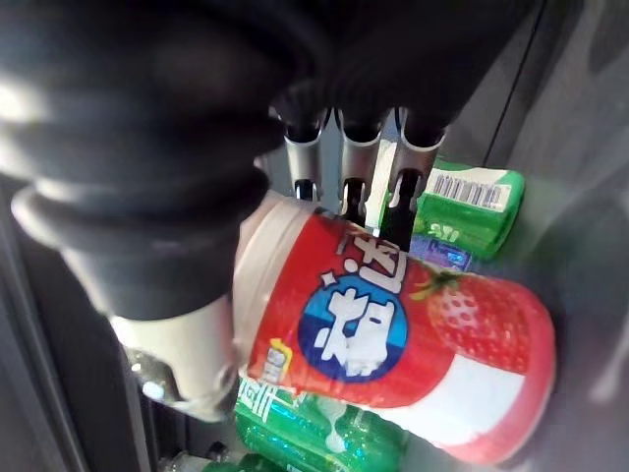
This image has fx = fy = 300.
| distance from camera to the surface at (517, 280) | 111 millimeters |
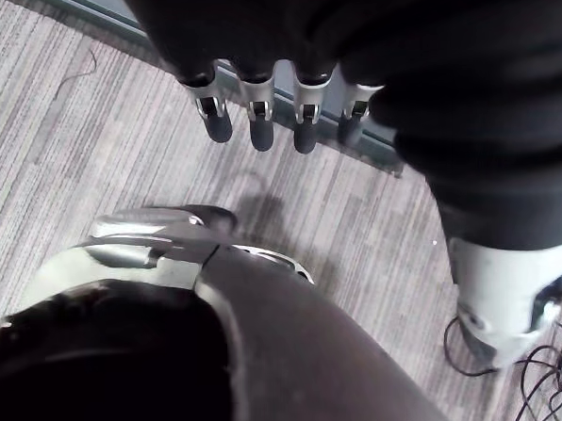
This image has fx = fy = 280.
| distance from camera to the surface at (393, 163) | 603 millimeters |
